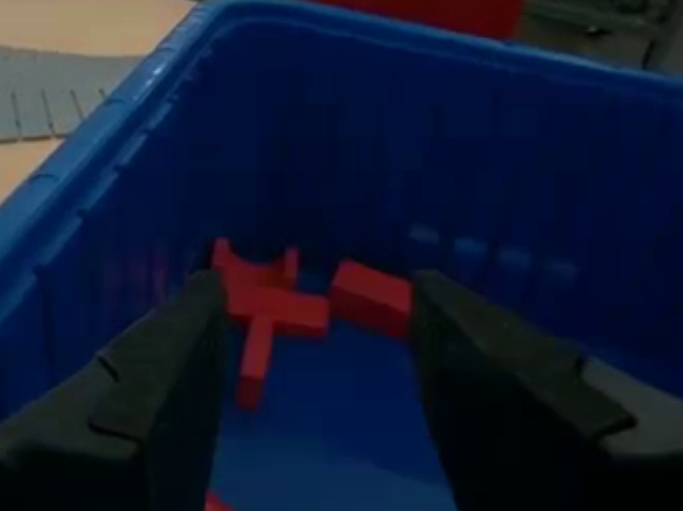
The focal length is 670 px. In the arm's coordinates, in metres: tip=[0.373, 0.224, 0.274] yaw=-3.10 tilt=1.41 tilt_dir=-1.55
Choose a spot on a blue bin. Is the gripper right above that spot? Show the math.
Blue bin: at (681, 217)
Going straight down, the gripper lands: below the image
Offset right in the image ≈ 0.232 m
Offset up in the image ≈ 0.224 m
Image right, in the arm's axes = (cos(yaw), sin(yaw)) = (cos(-3.10), sin(-3.10)) = (-0.999, -0.042)
Image up, in the arm's axes = (-sin(yaw), cos(yaw)) = (0.042, -0.999)
Move = offset right × image right + offset up × image up = 0.232 × (-0.999, -0.042) + 0.224 × (0.042, -0.999) = (-0.222, -0.234) m
Goal = tip + move = (0.373, 0.224) + (-0.222, -0.234) = (0.151, -0.010) m
Distance to move = √((-0.222)² + (-0.234)²) = 0.323 m
Lined up (within 0.02 m)? 0.323 ≥ 0.02, so no
